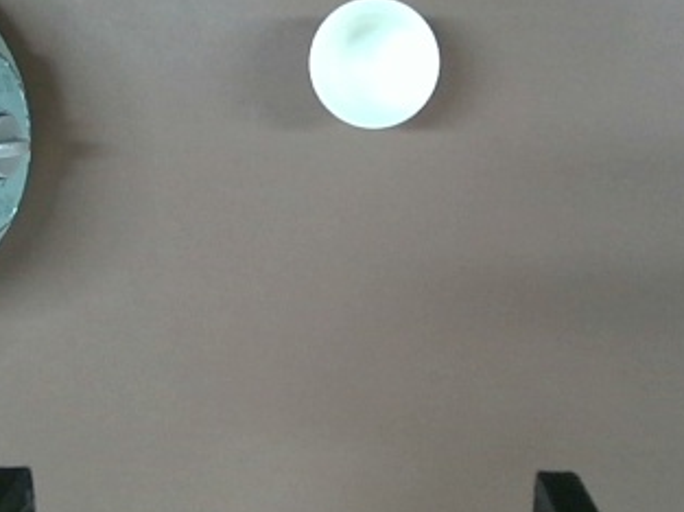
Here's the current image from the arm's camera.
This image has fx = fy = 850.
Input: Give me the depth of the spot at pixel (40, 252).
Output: 62.2 cm from the camera.
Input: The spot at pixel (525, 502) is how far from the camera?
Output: The spot at pixel (525, 502) sits about 64.7 cm away.
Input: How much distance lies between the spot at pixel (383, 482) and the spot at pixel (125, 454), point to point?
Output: 19.7 cm or so.
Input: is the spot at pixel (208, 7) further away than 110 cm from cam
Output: No
